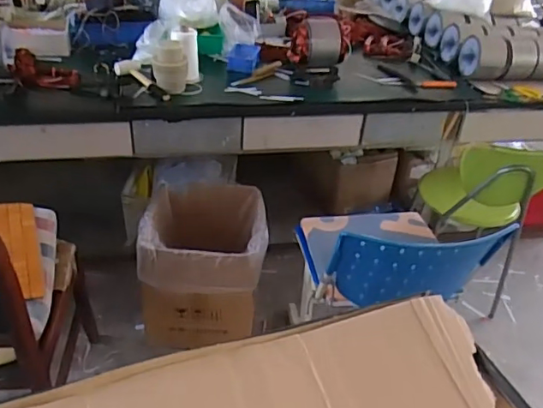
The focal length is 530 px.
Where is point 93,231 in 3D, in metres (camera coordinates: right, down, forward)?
(-0.694, 0.105, 2.076)

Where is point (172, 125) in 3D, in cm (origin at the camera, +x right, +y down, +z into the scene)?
(-32.9, -26.0, 176.6)

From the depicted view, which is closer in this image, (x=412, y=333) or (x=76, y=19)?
(x=412, y=333)

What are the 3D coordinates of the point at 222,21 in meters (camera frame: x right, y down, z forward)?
(-0.193, -0.718, 2.086)

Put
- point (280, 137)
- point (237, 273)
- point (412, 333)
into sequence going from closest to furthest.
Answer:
point (412, 333) → point (237, 273) → point (280, 137)

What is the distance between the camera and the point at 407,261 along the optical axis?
1.243 meters

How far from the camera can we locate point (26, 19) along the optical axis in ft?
7.081

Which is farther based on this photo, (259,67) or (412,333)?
(259,67)

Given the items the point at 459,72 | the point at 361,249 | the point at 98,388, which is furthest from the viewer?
the point at 459,72

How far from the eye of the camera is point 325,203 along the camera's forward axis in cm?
253.4

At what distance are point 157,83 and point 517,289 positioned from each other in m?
1.663

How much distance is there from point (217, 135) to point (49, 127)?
544 millimetres

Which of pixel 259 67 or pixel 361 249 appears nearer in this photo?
pixel 361 249

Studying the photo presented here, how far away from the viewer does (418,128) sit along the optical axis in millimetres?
1980

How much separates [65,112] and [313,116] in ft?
2.682

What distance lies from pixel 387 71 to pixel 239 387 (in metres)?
1.567

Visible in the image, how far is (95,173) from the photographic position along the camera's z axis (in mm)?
2016

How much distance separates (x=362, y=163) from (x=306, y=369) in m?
1.785

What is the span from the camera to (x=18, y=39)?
1.845 meters

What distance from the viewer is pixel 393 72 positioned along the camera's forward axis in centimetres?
201.4

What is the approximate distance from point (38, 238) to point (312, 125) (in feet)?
3.179

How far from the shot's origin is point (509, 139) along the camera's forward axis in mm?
2152

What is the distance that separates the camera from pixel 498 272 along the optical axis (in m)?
2.218
